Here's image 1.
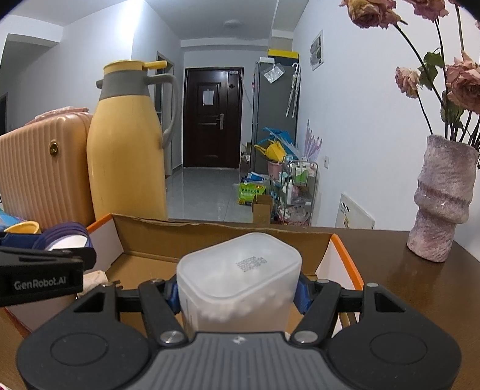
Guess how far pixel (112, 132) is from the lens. 11.8 in
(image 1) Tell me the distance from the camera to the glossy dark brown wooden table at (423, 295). 9.4 in
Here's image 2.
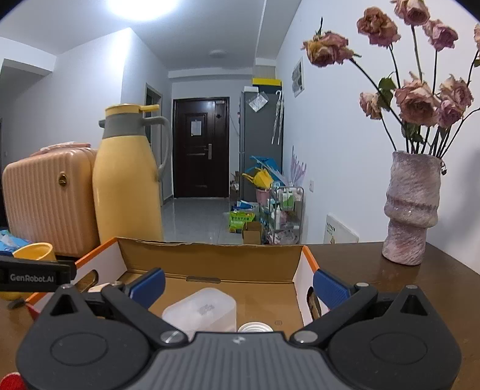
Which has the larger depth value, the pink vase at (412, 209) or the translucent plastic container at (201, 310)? The pink vase
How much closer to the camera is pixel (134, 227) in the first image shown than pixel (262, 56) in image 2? 114.2 in
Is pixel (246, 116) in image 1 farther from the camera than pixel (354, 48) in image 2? Yes
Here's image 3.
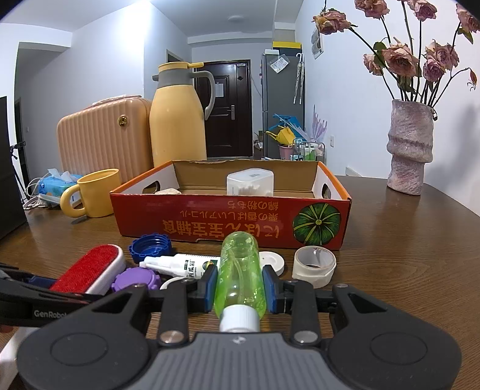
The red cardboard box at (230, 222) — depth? 10.9 in
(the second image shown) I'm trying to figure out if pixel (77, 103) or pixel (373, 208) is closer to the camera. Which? Pixel (373, 208)
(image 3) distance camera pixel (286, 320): 6.9 in
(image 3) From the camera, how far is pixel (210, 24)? 130.3 in
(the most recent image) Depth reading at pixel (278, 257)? 9.8 in
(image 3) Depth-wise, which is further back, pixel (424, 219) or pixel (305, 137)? Pixel (305, 137)
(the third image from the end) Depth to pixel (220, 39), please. 144.9 in
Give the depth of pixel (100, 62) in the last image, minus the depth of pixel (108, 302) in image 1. 87.3 in
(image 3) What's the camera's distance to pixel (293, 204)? 10.0 in
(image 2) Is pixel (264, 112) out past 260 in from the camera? No
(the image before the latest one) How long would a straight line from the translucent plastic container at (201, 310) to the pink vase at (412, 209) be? 17.0 in
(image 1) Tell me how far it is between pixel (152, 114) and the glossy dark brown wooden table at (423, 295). 20.5 in
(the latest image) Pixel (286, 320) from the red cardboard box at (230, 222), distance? 5.4 in
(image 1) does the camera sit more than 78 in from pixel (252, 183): Yes
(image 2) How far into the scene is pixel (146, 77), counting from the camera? 118.6 in
